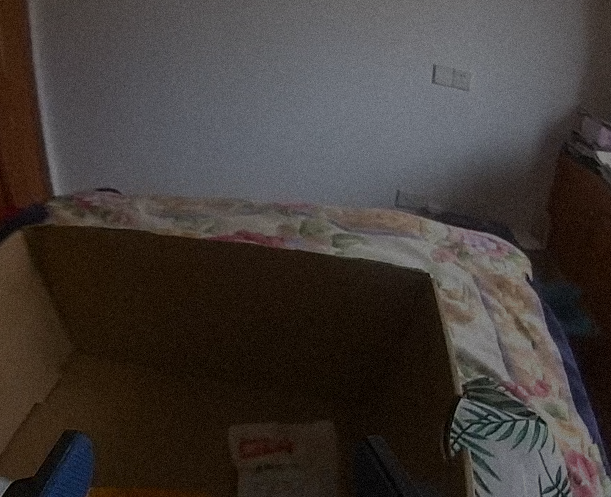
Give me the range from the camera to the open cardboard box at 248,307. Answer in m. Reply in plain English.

The open cardboard box at 248,307 has a depth from the camera of 0.296 m.

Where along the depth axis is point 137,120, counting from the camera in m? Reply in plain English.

In camera coordinates, point 137,120 has a depth of 1.913 m.

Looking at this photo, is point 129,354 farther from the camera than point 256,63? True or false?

false

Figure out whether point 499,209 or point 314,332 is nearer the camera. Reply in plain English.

For point 314,332 versus point 499,209, closer to the camera is point 314,332.

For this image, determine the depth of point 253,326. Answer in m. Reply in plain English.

From where the picture was taken, point 253,326 is about 0.302 m away.

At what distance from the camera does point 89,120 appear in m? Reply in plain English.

The image puts point 89,120 at a depth of 1.921 m.

